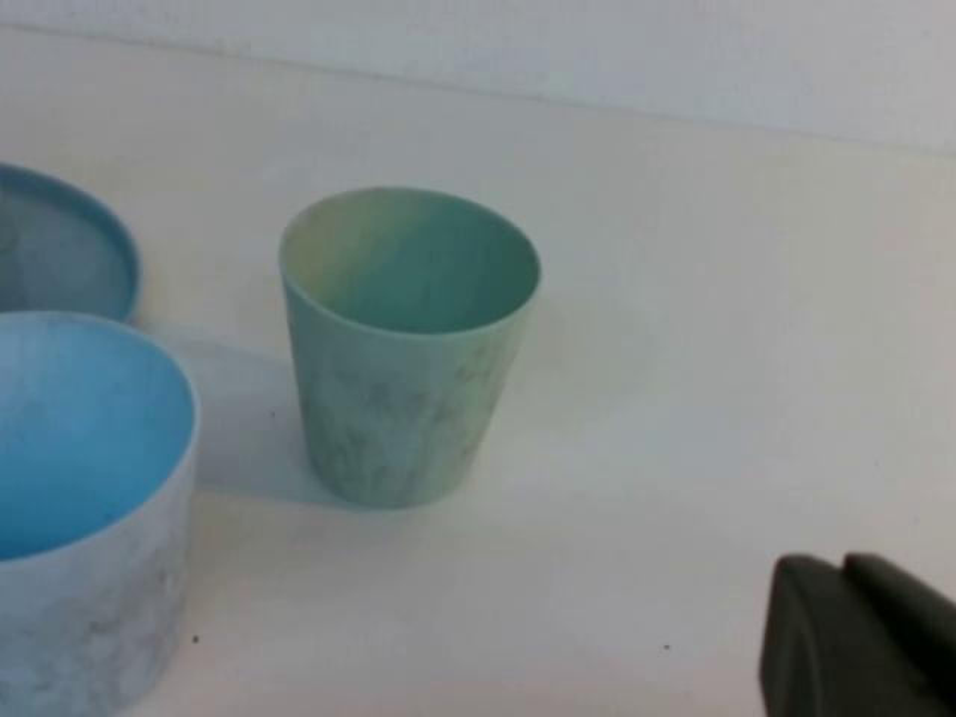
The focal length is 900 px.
the green cup located at column 410, row 283 camera depth (inches) = 12.6
the green cup located at column 410, row 283 breadth (inches) = 2.7
